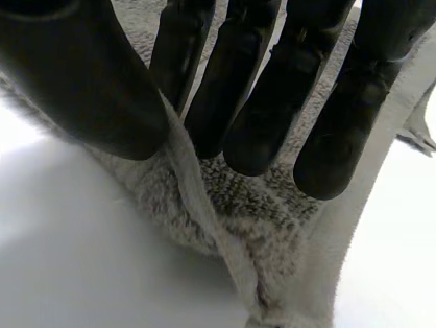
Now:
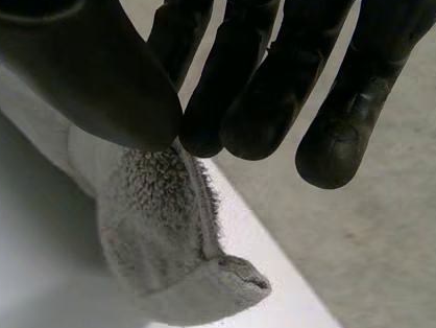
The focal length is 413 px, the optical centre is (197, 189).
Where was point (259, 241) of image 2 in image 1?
out of view
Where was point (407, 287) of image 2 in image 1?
out of view
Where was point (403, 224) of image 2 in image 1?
out of view
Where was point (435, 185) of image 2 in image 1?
out of view
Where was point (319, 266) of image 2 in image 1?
out of view
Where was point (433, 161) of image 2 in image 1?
out of view
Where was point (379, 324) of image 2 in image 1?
out of view
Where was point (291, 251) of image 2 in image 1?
out of view
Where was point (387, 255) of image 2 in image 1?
out of view
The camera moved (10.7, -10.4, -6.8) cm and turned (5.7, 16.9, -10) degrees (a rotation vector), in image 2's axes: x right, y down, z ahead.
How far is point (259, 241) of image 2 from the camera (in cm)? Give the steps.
In image 1: out of view, so can't triangulate
Estimated depth ≈ 68.5 cm
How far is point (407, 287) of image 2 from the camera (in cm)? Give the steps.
In image 1: out of view, so can't triangulate
Estimated depth ≈ 64.3 cm
